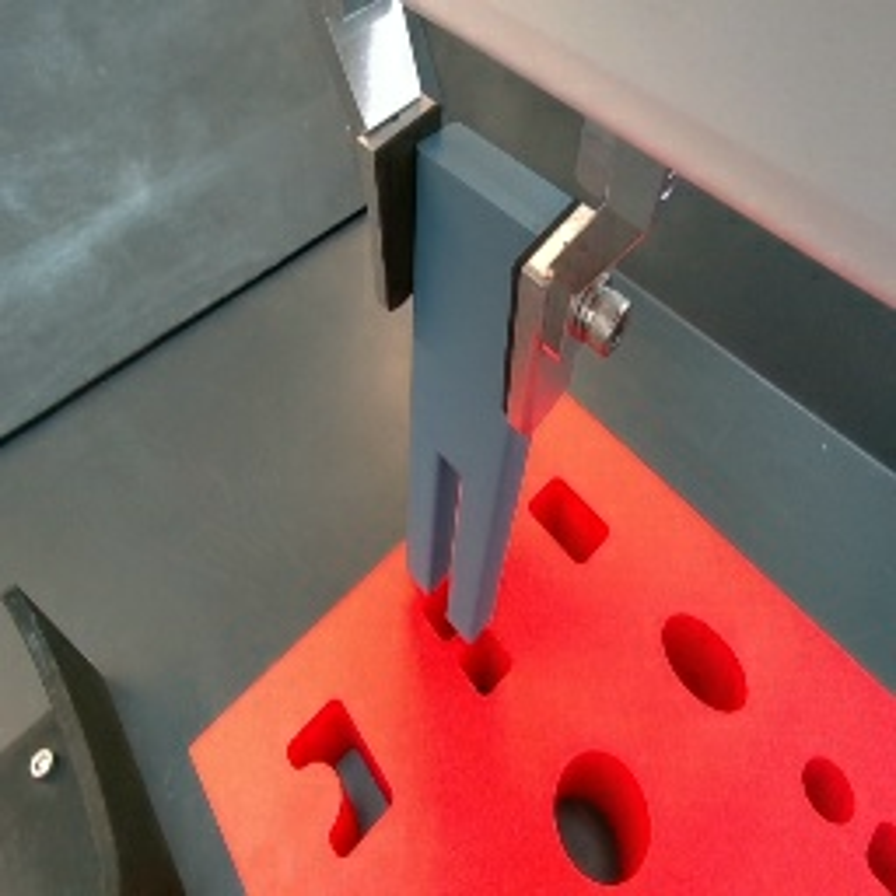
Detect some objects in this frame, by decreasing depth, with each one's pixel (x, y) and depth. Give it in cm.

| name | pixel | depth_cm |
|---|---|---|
| black plastic bracket | [78, 817] | 24.9 |
| red board with holes | [642, 708] | 22.2 |

